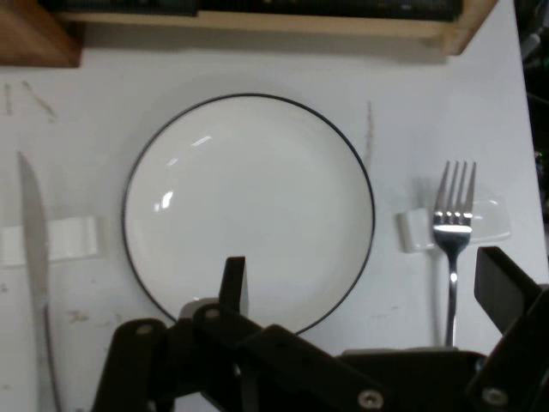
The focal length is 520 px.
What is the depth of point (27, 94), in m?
0.430
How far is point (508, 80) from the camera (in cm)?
42.0
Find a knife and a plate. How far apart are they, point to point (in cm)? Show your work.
Knife: at (34, 257), depth ~ 39.4 cm
Plate: at (248, 211), depth ~ 40.3 cm
Offset across the image ~ 16.4 cm
Depth offset = 40.3 - 39.4 = 0.9 cm
Total distance = sqrt(offset across the image**2 + depth offset**2) = sqrt(16.4**2 + 0.9**2) = 16.4 cm
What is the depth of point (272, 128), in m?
0.403
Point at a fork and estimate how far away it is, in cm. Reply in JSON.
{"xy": [453, 233], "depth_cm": 38.8}
